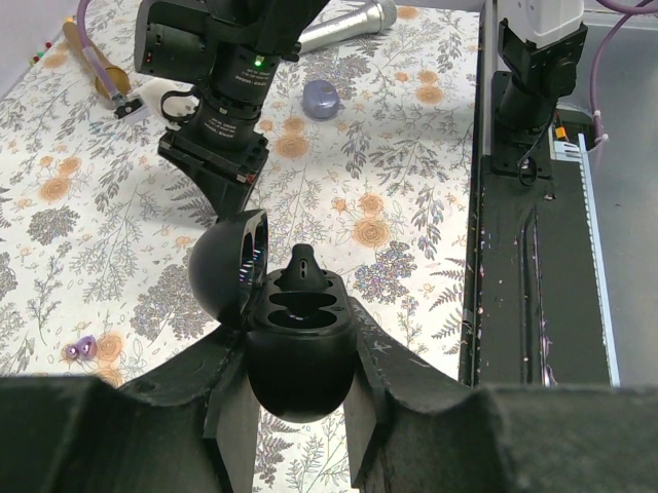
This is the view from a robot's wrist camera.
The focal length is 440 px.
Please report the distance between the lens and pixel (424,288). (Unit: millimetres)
Roughly 478 millimetres from the viewpoint.

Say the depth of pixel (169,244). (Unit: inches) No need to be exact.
Depth: 20 inches.

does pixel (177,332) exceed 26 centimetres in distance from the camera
yes

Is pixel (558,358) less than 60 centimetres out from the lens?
yes

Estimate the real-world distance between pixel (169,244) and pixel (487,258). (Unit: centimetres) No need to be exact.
About 36 centimetres, straight-line.

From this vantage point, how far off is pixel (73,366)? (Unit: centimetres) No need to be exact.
It's 43 centimetres away.

